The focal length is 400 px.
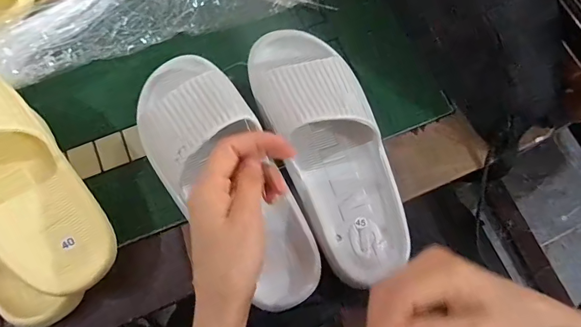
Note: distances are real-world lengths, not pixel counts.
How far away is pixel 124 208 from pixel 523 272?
1.08 metres

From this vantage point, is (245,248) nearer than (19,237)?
Yes

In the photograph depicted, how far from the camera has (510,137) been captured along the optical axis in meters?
0.45

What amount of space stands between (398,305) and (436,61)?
0.33 meters

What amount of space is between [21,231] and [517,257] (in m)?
1.16

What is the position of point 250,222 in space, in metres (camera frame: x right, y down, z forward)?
(-0.027, 0.041, 0.278)

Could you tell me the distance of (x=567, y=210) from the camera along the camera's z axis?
118.1cm

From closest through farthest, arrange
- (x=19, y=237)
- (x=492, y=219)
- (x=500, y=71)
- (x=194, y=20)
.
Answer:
(x=19, y=237)
(x=500, y=71)
(x=194, y=20)
(x=492, y=219)

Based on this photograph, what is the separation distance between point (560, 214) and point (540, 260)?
19.2 cm

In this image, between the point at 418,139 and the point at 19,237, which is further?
the point at 418,139

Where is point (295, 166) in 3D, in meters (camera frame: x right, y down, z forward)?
(0.005, 0.003, 0.409)

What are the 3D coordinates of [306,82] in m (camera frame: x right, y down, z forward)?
(0.016, -0.083, 0.411)

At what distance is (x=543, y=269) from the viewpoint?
3.558ft

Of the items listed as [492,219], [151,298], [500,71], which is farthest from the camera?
[492,219]

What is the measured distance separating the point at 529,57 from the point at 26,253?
1.752 feet

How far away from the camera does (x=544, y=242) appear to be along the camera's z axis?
117.8 cm

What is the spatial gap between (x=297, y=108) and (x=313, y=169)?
0.07 m

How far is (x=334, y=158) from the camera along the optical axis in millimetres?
426

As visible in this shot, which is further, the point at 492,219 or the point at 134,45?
the point at 492,219

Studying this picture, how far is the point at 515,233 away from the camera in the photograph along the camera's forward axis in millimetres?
1095

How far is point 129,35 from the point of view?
0.47 m

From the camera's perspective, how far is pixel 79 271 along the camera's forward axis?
35.9cm

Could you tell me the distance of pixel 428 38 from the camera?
1.576 ft
